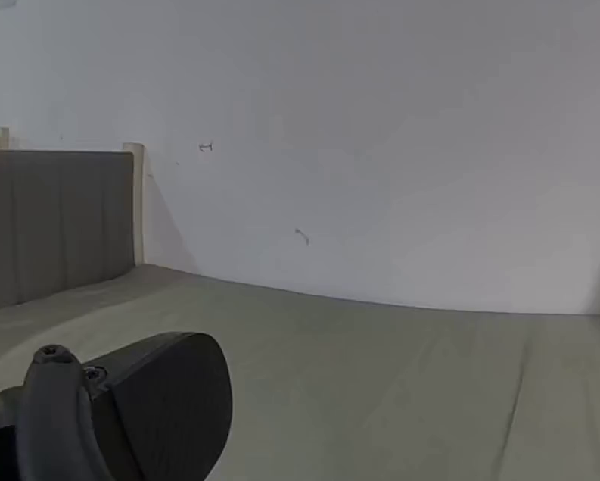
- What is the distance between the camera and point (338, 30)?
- The camera is 108.5 cm from point (338, 30).
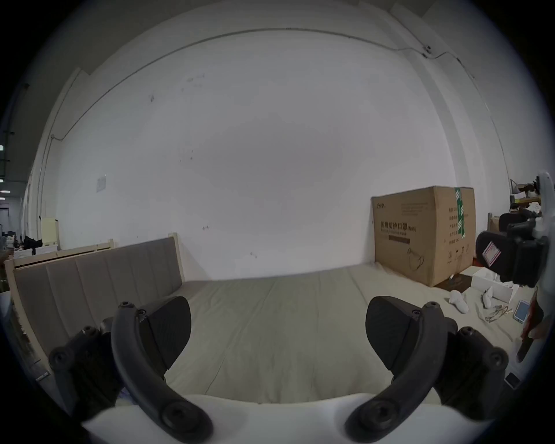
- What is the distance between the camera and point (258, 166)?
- The camera is 109.7 cm from point (258, 166).
